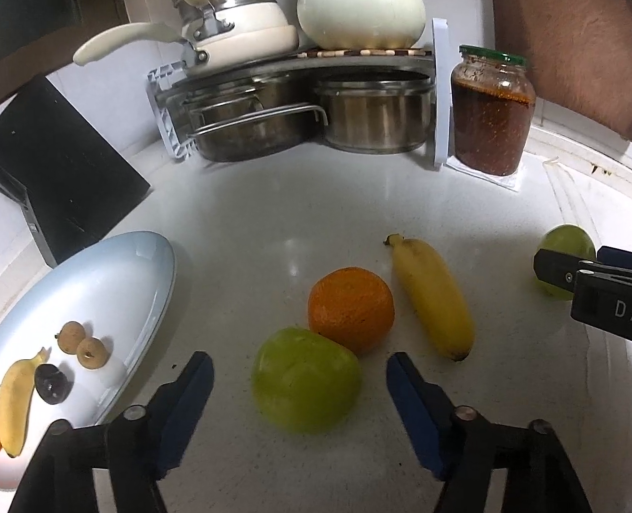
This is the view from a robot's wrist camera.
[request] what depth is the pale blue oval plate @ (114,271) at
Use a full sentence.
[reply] The photo places the pale blue oval plate @ (114,271) at a depth of 22.2 cm.
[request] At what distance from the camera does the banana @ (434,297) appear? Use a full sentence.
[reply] The banana @ (434,297) is at a depth of 14.4 cm.
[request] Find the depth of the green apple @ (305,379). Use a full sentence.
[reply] From where the picture was taken, the green apple @ (305,379) is about 10.0 cm away.
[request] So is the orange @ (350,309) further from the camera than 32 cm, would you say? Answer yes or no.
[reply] no
